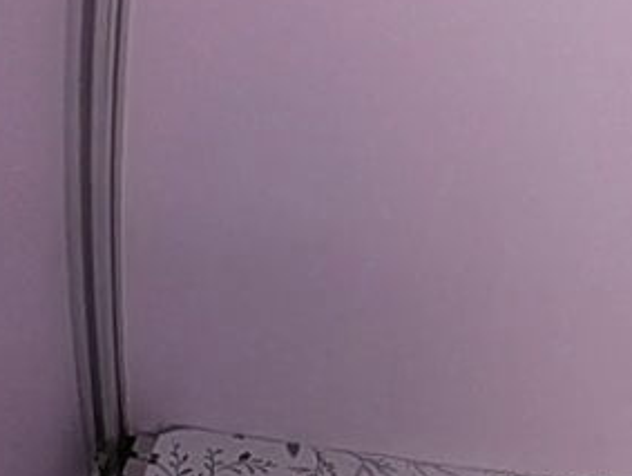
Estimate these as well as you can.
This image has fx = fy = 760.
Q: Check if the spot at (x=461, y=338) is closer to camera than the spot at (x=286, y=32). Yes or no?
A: No
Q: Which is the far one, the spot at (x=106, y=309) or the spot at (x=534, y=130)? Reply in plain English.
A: The spot at (x=106, y=309) is farther.
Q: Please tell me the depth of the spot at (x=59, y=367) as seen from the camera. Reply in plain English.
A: Looks like 0.533 meters.
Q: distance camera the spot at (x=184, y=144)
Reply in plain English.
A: The depth is 0.514 meters.
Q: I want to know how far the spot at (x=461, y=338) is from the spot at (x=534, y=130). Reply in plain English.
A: roughly 0.170 meters
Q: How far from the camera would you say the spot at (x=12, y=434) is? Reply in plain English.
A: The spot at (x=12, y=434) sits about 0.457 meters away.
